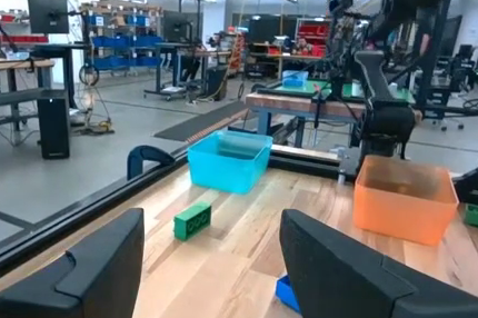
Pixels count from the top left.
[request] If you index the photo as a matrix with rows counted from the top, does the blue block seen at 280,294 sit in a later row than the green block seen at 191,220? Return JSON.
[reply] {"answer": "yes"}
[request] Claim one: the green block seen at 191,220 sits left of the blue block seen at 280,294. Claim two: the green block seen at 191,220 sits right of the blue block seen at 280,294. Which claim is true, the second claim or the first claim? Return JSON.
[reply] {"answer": "the first claim"}
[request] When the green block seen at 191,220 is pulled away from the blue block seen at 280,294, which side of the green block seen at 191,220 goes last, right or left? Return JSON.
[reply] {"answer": "right"}
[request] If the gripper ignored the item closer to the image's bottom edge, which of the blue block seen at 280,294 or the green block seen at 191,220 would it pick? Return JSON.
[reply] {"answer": "the green block"}
